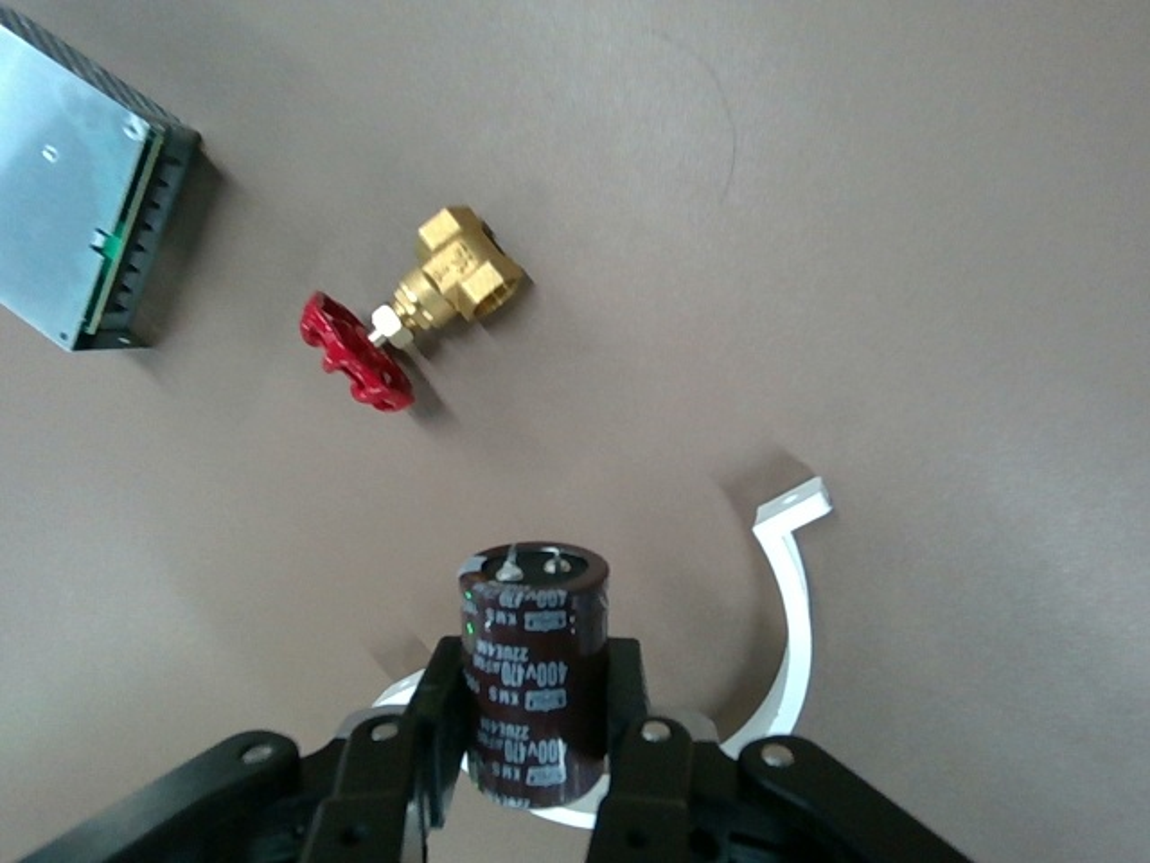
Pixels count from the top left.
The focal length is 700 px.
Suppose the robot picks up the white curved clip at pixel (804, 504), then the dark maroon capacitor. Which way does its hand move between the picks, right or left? left
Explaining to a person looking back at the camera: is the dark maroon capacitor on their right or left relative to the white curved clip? right
